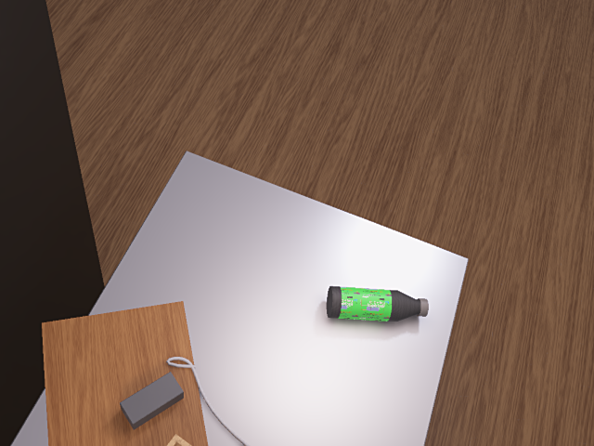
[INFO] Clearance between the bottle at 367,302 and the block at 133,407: 26 cm
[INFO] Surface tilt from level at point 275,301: 0 degrees
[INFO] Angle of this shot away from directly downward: 33 degrees
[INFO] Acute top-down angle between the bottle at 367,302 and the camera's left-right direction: 0 degrees
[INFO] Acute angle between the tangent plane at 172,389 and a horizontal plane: 0 degrees
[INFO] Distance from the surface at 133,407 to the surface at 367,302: 39 cm
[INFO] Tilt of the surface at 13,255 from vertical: 0 degrees
